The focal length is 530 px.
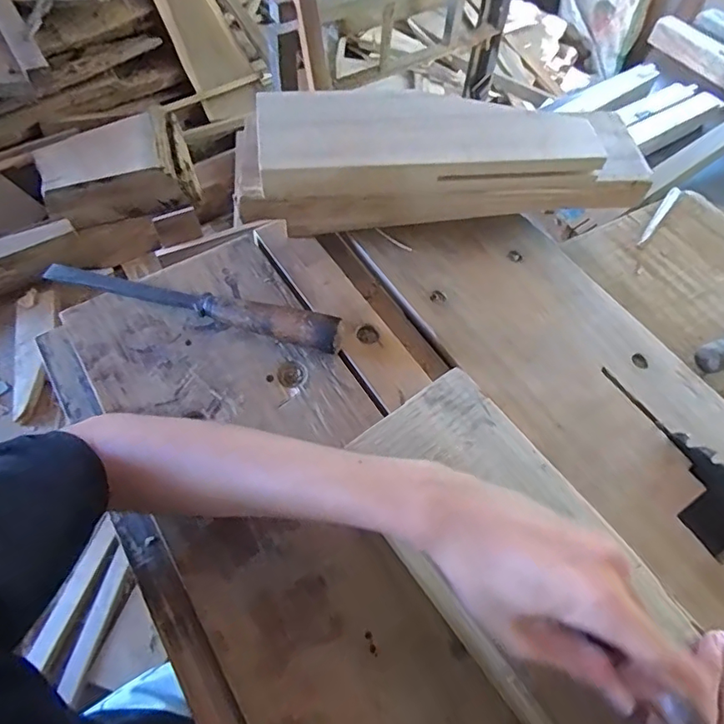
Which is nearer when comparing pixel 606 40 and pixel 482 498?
pixel 482 498

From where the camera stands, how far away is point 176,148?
1606 mm

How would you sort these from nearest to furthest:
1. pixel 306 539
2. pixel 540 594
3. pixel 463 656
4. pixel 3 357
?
pixel 540 594, pixel 463 656, pixel 306 539, pixel 3 357

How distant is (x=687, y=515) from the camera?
1.433ft

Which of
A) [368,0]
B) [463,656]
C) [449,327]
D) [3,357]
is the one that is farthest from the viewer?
[3,357]

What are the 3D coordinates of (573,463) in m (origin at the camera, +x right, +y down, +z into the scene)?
(0.182, 0.087, 0.454)

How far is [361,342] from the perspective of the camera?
504mm

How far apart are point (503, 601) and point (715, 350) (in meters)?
0.386

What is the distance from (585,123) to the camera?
0.537 meters

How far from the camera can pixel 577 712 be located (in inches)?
12.62

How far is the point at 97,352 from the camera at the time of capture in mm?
485

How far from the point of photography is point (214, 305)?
1.624 feet

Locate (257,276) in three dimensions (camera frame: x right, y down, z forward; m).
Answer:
(-0.108, -0.088, 0.542)

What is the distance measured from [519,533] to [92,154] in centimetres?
172.7

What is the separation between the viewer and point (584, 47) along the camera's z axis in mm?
2162

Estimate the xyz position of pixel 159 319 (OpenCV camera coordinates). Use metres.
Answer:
(-0.195, -0.041, 0.509)

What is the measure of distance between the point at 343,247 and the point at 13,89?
5.321ft

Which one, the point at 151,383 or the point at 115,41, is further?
the point at 115,41

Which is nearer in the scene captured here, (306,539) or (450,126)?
(306,539)

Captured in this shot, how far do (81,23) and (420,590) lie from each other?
205.6 cm

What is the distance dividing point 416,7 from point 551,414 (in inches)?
47.50

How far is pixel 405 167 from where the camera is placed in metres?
0.483

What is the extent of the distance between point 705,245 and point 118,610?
125.9 centimetres
